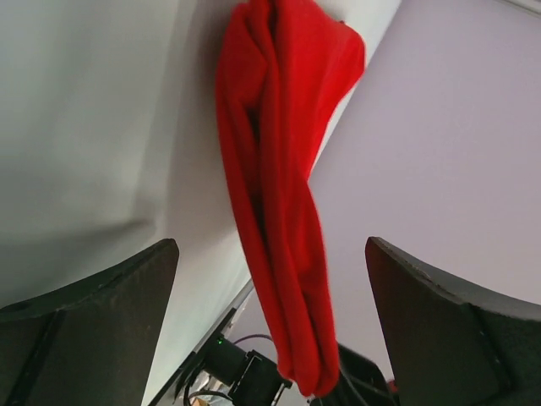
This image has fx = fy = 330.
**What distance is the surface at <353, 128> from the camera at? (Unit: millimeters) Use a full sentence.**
The surface at <353, 128> has a depth from the camera of 731 millimeters.

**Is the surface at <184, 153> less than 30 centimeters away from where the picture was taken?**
yes

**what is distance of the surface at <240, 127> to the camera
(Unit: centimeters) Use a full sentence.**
From where the picture was taken, the surface at <240, 127> is about 12.8 centimeters away.

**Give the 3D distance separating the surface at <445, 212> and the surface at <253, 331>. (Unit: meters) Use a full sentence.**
Going straight from the surface at <445, 212> to the surface at <253, 331> covers 0.590 meters.

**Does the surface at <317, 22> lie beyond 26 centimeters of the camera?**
no

